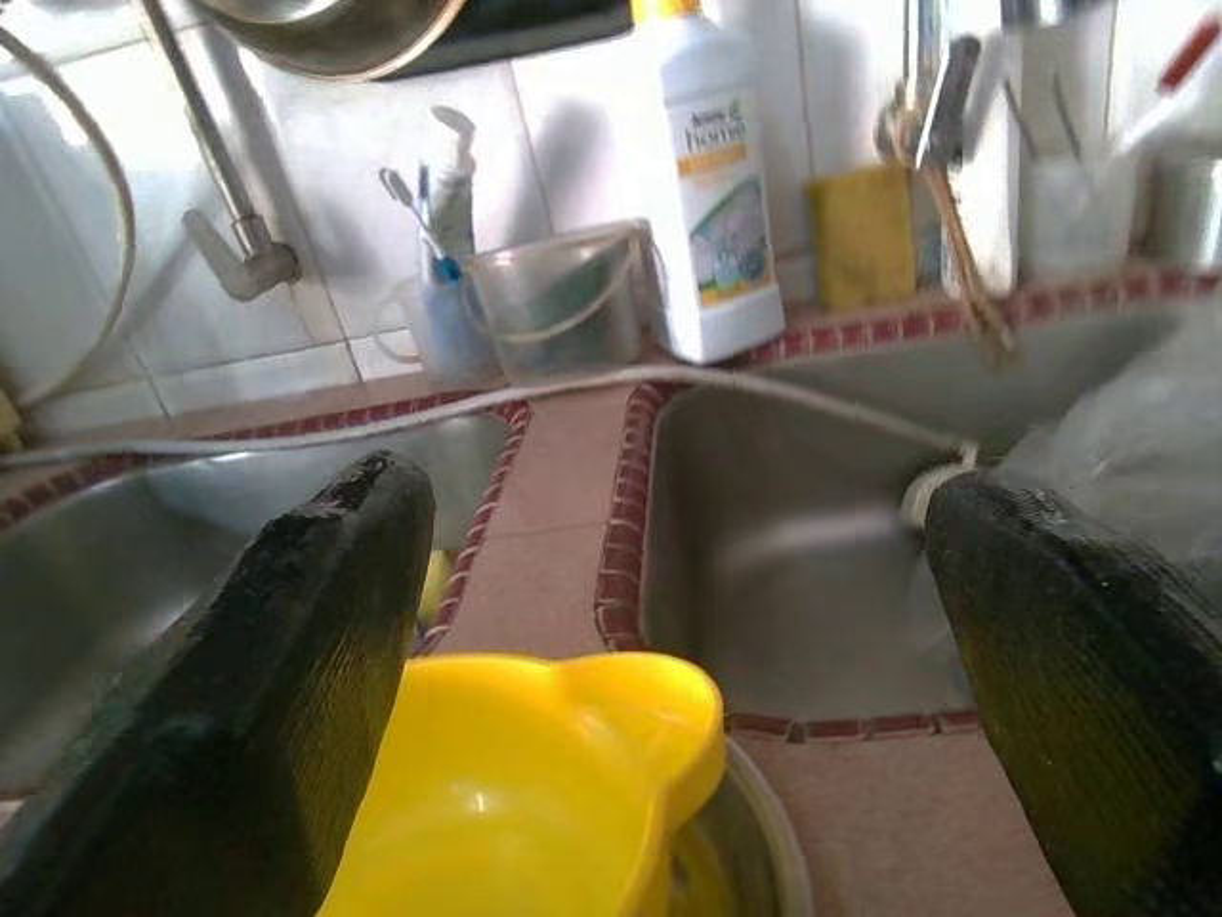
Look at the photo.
(1) In the real world, how wide is the yellow sponge @ x=860, y=209?
A. 6.8 inches
B. 4.1 inches
C. 2.5 inches
D. 1.5 inches
Solution: C
(2) Estimate the distance between the camera and the steel bowl @ x=325, y=39.
A. 34.8 inches
B. 18.4 inches
Solution: B
(3) Which object has the greater depth, the yellow sponge @ x=860, y=209 or the yellow bowl @ x=537, y=784?
A. the yellow bowl
B. the yellow sponge
Solution: B
(4) how far between the yellow bowl @ x=537, y=784 and the yellow sponge @ x=860, y=209
A. 18.0 inches
B. 35.7 inches
C. 9.1 inches
Solution: A
